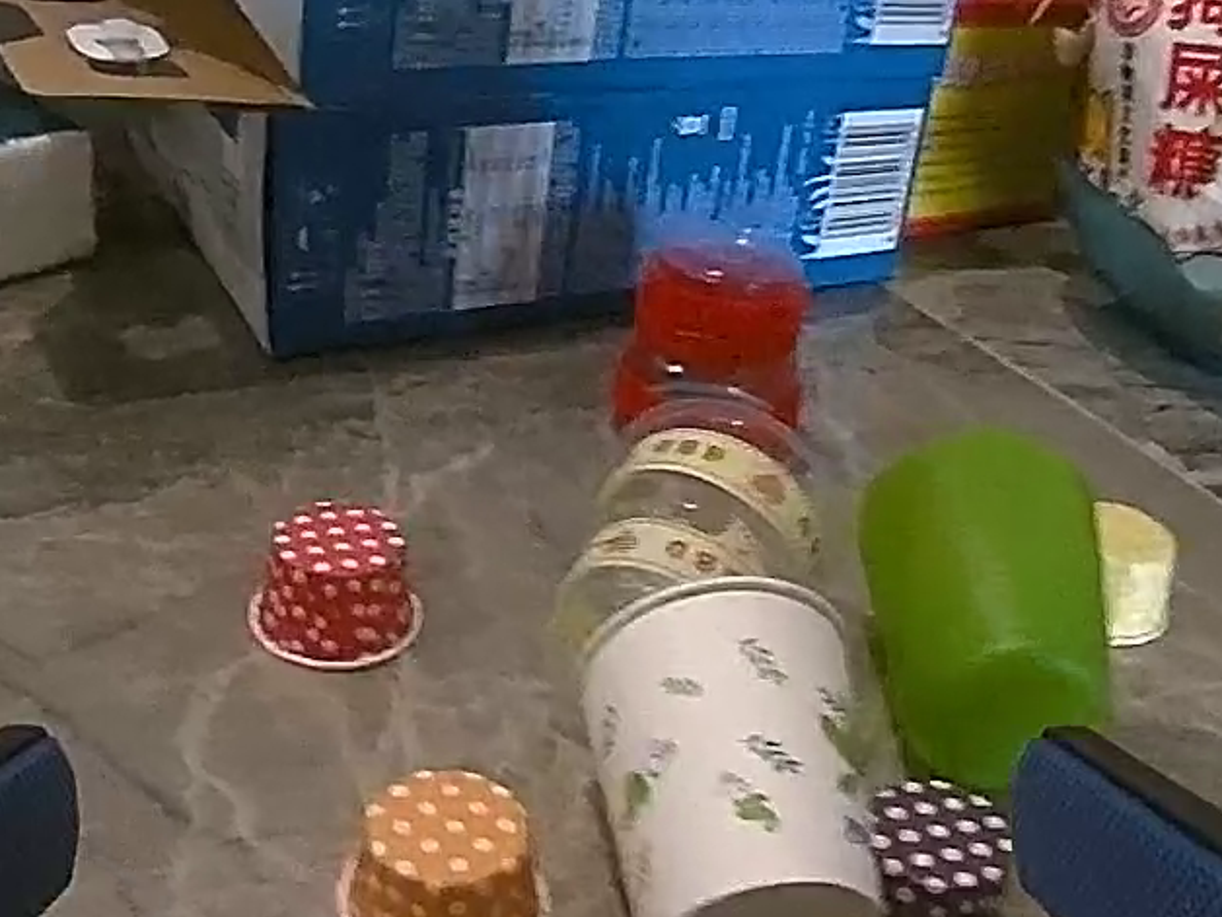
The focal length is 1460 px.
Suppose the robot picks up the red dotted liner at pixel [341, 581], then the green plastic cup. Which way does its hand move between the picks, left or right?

right

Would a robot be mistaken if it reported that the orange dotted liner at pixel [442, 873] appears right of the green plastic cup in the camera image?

yes

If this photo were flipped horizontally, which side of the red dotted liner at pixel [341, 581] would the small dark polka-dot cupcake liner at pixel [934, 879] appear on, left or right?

left

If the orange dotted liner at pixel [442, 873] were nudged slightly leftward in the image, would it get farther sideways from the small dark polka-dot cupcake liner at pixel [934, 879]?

yes

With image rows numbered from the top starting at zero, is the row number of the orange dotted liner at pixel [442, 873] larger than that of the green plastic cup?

yes

